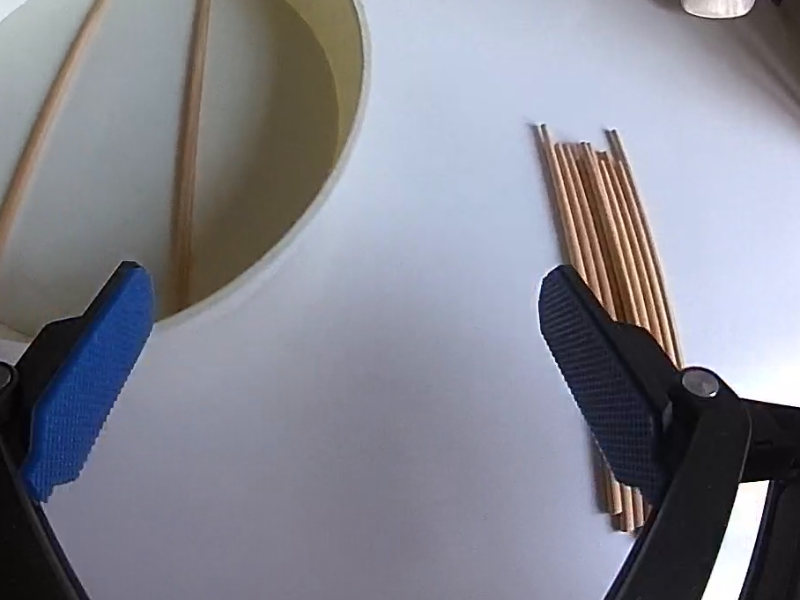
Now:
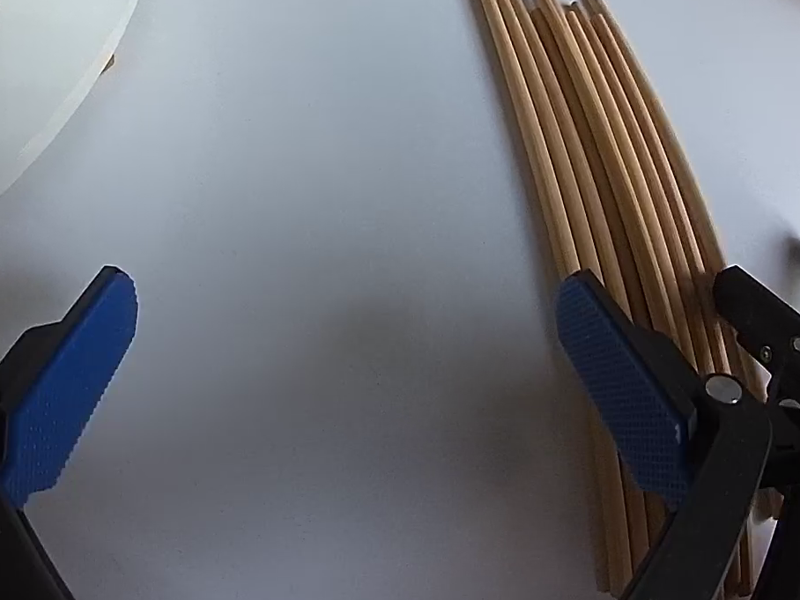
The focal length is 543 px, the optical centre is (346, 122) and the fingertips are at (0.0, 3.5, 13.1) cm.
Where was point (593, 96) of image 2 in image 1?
[611, 223]
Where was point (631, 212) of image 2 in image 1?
[628, 301]
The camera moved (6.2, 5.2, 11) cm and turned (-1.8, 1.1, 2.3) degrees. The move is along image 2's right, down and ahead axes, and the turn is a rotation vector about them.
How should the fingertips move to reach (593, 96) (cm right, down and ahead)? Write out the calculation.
Same point in image 1: (611, 223)
Lens distortion: too large to triangulate
Depth: about 17.7 cm
Right of the camera: about 8.7 cm
Down from the camera: about -0.9 cm
Offset = (right, down, depth) - fingertips = (8.7, -0.9, 17.7) - (0.0, 3.5, 13.1) = (8.7, -4.4, 4.6) cm
Between the fingers? no
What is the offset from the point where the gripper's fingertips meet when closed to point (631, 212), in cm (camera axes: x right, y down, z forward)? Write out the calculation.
Same point in image 1: (628, 301)
Lens distortion: too large to triangulate
Depth: about 15.5 cm
Right of the camera: about 9.1 cm
Down from the camera: about 2.9 cm
Offset = (right, down, depth) - fingertips = (9.1, 2.9, 15.5) - (0.0, 3.5, 13.1) = (9.1, -0.6, 2.4) cm
Between the fingers? no
